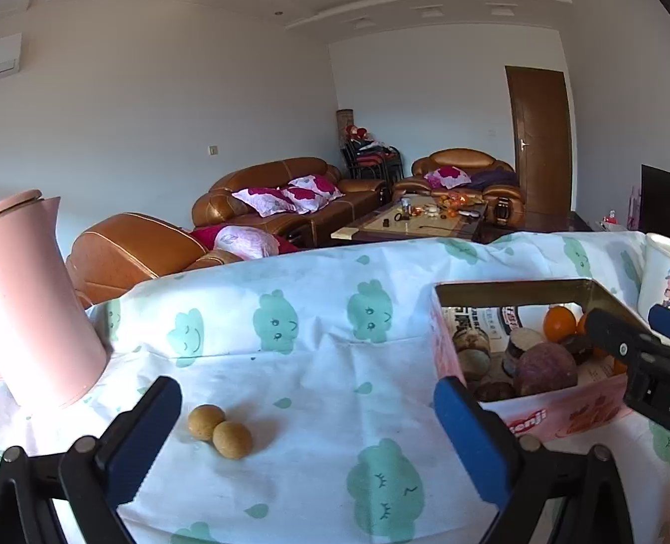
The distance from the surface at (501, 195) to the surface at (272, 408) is 338 cm.
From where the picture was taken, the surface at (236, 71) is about 258 cm away.
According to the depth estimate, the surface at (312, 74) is 367 cm from the camera.
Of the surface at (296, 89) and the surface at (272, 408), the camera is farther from the surface at (296, 89).
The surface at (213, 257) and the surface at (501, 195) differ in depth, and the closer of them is the surface at (213, 257).
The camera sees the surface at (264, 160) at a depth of 312 cm.
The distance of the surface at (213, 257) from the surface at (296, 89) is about 333 cm.
